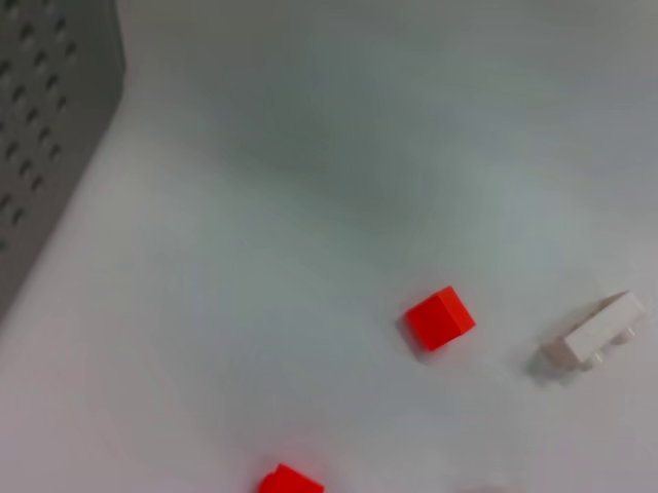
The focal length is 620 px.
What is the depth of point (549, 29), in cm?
25.1
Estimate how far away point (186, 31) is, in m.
0.229
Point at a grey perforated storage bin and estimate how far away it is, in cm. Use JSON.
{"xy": [63, 67], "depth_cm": 15.8}
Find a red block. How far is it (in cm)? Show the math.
Pixel: (437, 320)
Opposite edges: (426, 300), (451, 339)
Apparent size = sqrt((451 - 426)**2 + (339 - 300)**2) = 46 px
Real size ~ 1.4 cm
Depth = focal length * real size / apparent size = 620 * 1.4 / 46 = 18.9 cm
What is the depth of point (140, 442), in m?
0.189
